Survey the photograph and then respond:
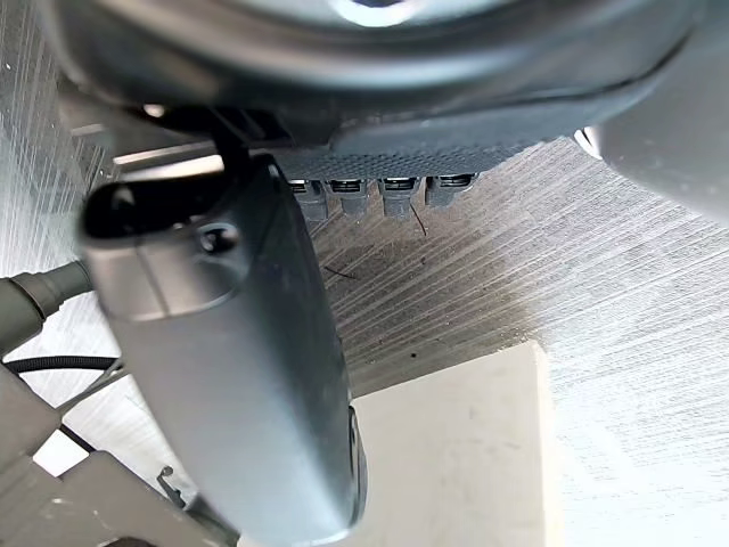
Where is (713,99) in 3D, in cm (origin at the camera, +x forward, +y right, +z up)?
(8.1, 8.3, 4.3)

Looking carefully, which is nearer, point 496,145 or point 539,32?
point 539,32

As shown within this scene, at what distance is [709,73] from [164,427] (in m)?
0.13

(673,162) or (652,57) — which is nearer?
(652,57)

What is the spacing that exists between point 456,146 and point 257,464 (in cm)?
7.4

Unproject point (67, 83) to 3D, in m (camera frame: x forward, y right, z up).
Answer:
(0.050, -0.045, 0.029)

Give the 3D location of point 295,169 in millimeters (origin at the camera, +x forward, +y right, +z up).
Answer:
(84, -19, 27)

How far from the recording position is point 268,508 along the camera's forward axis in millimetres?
73

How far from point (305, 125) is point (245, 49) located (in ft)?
0.06

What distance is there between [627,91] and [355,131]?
4.6 cm

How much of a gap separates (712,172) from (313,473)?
0.457ft

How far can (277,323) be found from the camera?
59 millimetres

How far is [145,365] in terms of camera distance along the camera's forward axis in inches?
2.13

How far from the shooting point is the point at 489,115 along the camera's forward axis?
5.8 cm

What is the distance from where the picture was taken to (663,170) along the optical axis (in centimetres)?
10.1

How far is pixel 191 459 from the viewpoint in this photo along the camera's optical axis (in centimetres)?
6.5

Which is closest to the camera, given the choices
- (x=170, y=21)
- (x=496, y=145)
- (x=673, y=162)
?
(x=170, y=21)

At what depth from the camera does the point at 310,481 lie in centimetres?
7.3

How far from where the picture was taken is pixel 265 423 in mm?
63

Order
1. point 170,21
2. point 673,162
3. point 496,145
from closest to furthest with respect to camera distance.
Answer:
point 170,21, point 496,145, point 673,162

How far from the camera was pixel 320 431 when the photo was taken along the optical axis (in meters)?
0.07

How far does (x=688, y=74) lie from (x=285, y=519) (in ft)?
0.40

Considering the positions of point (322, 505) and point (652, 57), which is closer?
point (652, 57)
